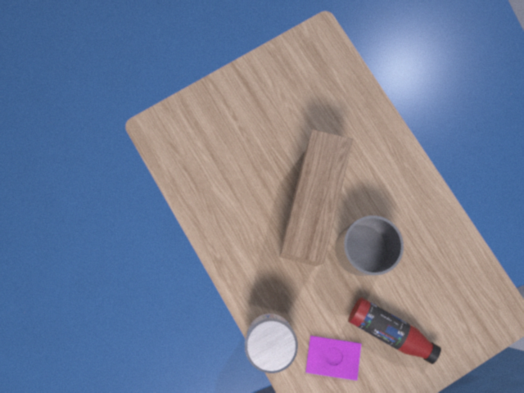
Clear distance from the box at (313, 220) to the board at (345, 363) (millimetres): 109 mm
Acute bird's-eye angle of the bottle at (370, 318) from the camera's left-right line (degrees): 29°
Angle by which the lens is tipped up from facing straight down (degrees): 10°
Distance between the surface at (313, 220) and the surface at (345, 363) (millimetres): 244 mm
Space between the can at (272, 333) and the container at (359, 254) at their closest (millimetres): 124 mm
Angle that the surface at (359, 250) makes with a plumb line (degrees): 90°
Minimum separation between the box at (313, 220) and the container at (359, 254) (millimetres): 23 mm
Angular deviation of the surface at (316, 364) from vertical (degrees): 90°
